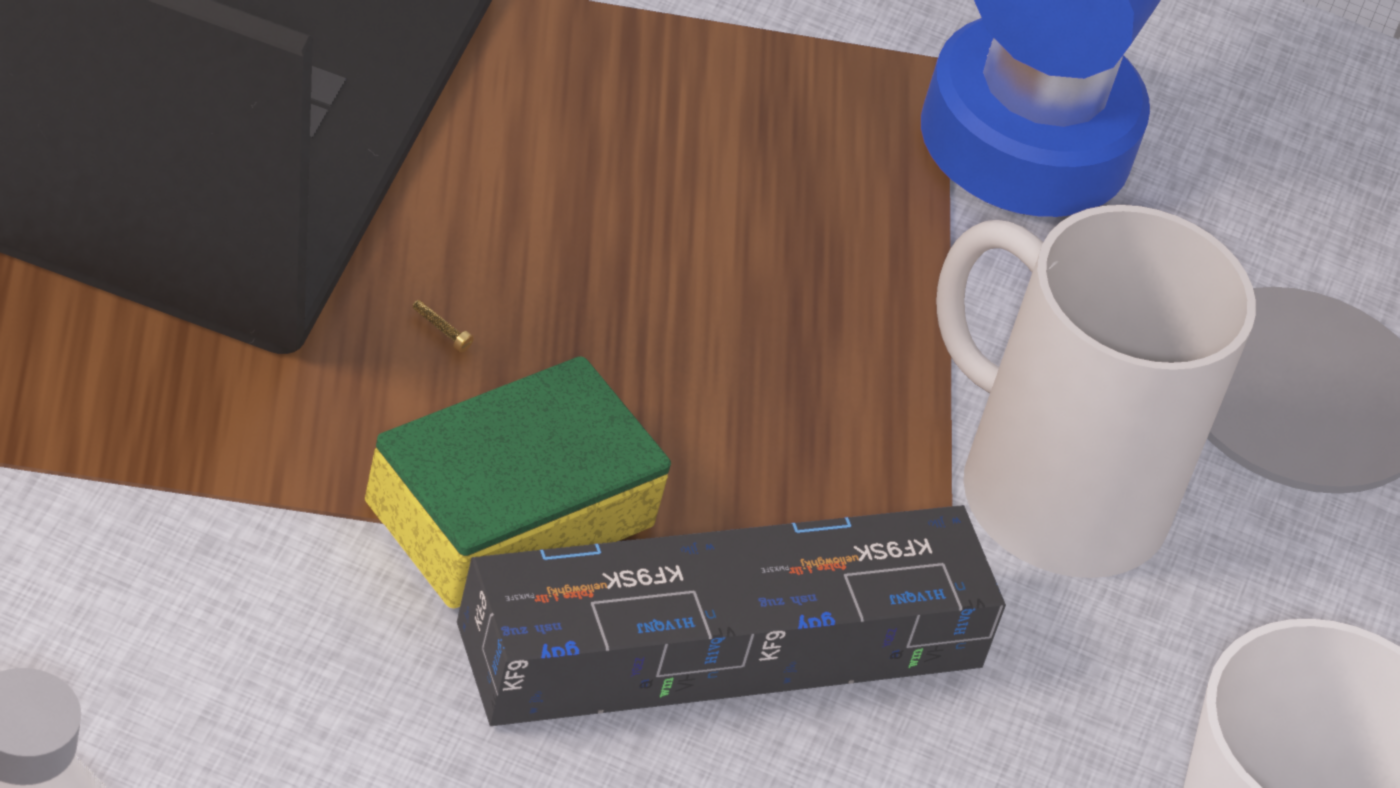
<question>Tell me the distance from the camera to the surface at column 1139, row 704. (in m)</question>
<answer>1.53 m</answer>
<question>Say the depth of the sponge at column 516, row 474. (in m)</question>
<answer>1.49 m</answer>
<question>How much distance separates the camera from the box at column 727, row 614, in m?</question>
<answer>1.47 m</answer>
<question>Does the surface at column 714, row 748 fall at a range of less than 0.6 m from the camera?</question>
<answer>Nope</answer>
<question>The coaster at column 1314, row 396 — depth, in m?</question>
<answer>1.64 m</answer>
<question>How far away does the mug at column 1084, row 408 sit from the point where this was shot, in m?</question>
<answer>1.50 m</answer>
